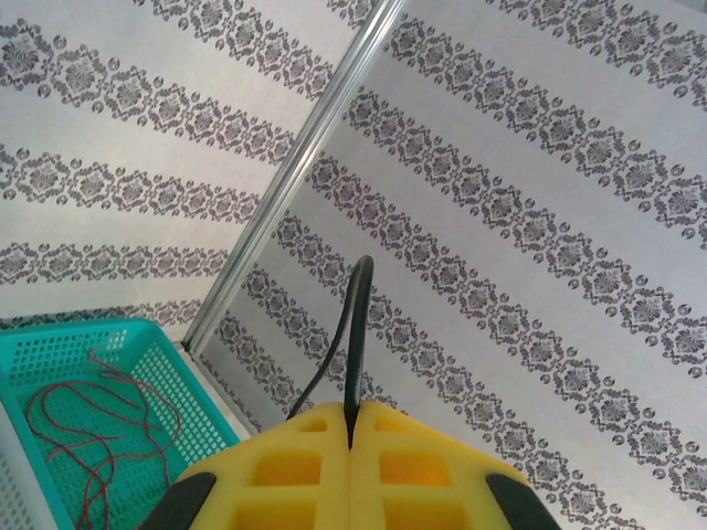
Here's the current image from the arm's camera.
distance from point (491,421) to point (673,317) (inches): 11.5
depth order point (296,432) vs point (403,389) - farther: point (403,389)
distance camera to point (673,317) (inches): 22.1
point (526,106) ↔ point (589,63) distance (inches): 3.7
